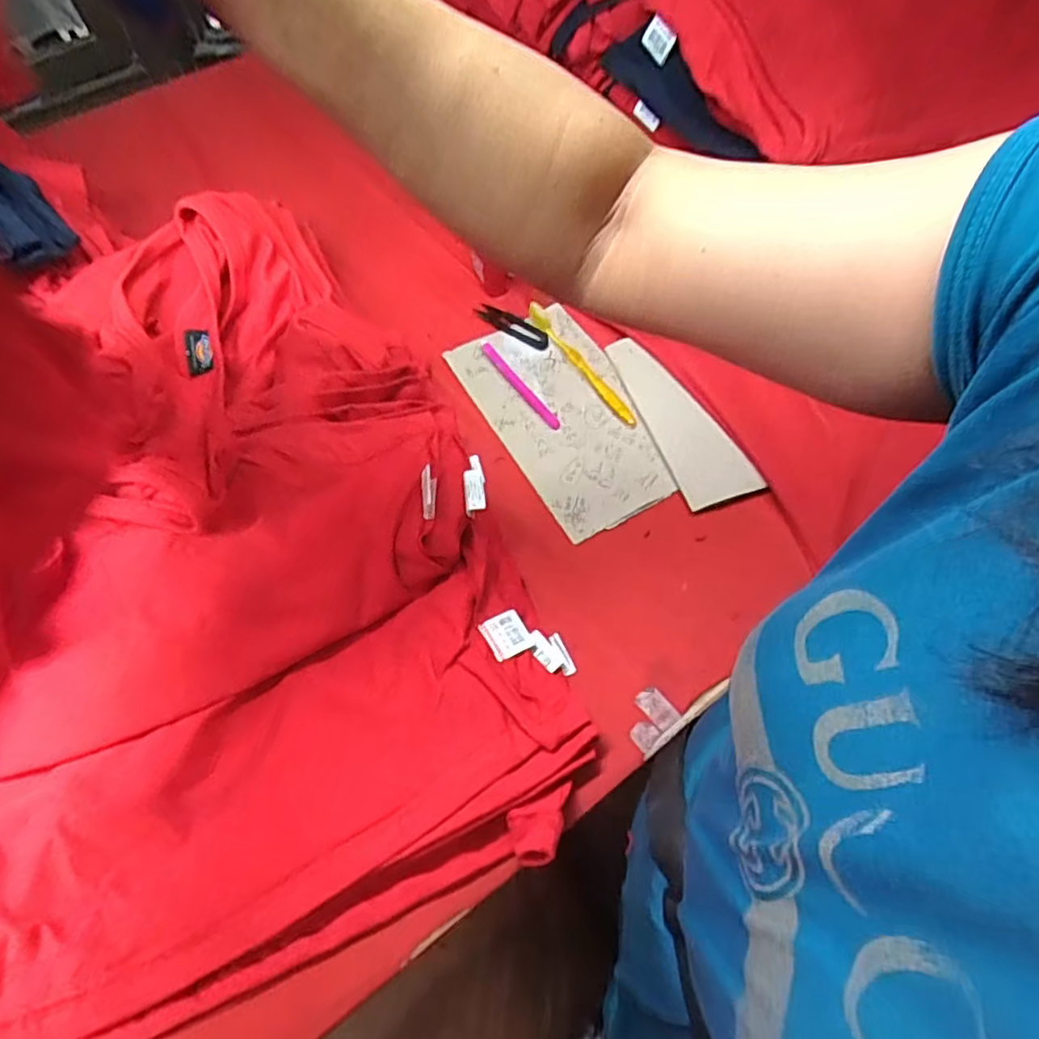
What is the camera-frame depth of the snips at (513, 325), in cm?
66.4
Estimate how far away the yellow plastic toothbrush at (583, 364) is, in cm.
63.1
